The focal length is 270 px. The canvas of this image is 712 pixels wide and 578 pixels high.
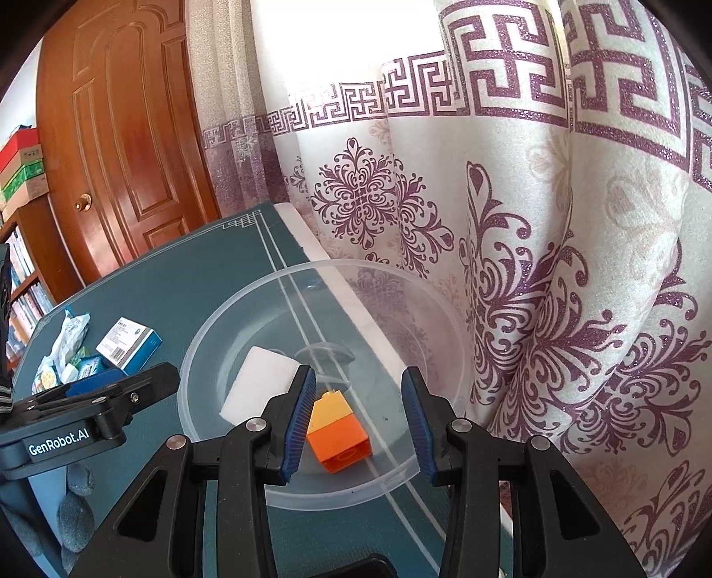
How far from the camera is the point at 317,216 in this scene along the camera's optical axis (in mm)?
335

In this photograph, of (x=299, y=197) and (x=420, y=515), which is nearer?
(x=420, y=515)

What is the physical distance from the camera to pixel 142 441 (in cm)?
16.5

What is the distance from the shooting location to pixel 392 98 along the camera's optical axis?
0.545ft

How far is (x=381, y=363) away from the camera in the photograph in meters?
0.22

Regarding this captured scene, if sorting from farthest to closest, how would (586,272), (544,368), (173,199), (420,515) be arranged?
(173,199)
(420,515)
(544,368)
(586,272)

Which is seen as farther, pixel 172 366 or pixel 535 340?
pixel 172 366

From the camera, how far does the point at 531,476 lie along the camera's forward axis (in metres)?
0.05

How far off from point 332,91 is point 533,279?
27.2 cm

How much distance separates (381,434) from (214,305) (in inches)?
9.72

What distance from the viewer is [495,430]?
5.32 inches

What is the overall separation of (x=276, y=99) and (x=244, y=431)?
1.681 ft

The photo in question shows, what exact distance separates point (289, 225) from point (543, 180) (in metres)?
0.42

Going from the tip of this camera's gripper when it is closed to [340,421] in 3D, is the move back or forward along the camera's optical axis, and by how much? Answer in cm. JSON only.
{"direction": "forward", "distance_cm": 1.9}

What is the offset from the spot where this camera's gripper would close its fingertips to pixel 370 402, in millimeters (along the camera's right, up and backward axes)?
(8, -37, -62)

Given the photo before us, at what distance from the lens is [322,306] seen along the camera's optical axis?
0.909 ft

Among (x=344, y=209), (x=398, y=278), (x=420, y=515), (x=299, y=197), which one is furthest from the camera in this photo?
(x=299, y=197)

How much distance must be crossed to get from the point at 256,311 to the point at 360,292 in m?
0.11

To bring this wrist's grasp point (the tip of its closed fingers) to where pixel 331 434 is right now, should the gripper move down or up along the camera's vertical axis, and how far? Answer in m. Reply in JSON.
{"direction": "down", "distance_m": 0.039}

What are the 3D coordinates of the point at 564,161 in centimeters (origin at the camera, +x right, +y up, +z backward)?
(7.3, 4.9, -6.6)

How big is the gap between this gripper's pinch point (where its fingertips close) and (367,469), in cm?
7.5

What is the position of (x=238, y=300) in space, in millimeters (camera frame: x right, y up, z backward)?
(-115, 1, -250)

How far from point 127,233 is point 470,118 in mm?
1196

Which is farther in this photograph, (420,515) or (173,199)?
(173,199)

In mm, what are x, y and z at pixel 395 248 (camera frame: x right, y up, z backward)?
(54, 73, -375)

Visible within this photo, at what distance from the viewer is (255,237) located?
0.43m

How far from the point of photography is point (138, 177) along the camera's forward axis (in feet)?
2.30
